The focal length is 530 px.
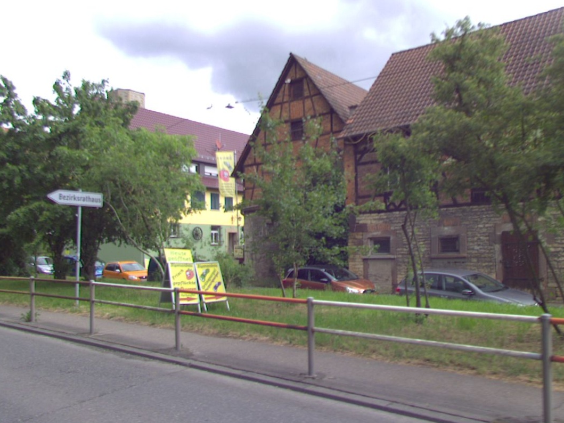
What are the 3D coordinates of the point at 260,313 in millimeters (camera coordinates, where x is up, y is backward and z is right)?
(-2011, -10656, -424)

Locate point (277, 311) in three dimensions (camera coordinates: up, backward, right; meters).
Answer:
(-2.01, -10.88, -0.10)

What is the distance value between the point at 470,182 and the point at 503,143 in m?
1.38

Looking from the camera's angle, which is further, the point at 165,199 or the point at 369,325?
the point at 165,199

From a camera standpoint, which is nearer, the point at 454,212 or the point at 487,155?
the point at 487,155

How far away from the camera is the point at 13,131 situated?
18460mm

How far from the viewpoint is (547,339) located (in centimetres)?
712

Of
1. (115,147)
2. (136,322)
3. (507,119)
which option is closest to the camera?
(507,119)

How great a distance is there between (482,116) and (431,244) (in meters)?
13.8

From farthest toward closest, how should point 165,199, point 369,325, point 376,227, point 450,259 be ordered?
point 376,227 > point 450,259 > point 165,199 > point 369,325

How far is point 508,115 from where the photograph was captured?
7400 mm

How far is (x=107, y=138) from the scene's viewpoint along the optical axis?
616 inches

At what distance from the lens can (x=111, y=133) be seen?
49.0 ft

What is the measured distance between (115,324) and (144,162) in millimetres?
5083

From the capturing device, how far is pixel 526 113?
7228mm

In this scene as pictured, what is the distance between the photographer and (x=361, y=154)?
895 inches

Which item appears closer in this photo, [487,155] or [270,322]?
[487,155]

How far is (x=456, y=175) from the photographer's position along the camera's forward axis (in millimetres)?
8503

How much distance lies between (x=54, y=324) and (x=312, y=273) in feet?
32.7

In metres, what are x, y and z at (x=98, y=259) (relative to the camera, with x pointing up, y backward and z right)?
(-1.66, -19.15, -6.51)

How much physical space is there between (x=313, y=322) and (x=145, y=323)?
3.46 meters

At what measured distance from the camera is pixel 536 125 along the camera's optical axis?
7936 mm

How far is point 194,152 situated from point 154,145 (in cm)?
120
